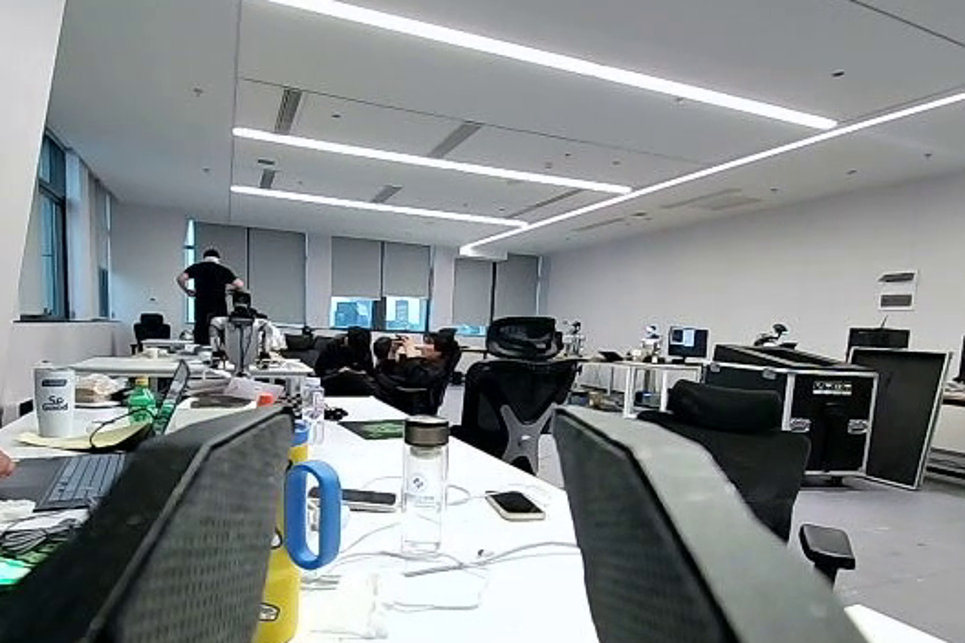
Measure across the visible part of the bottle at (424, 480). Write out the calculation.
True span ≈ 18.5 cm
Endpoints: (420, 556), (428, 417)
Span in pixels = √((428 - 420)² + (556 - 417)²) = 139 px
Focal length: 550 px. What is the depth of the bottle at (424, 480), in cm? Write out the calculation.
Depth = focal length · true span / span in pixels = 550 · 18.5 / 139 = 73.2 cm
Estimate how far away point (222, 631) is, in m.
0.074
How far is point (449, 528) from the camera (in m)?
0.836
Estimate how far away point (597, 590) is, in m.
0.081
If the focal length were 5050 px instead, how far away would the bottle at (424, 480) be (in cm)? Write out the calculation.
Depth = focal length · true span / span in pixels = 5050 · 18.5 / 139 = 672.1 cm
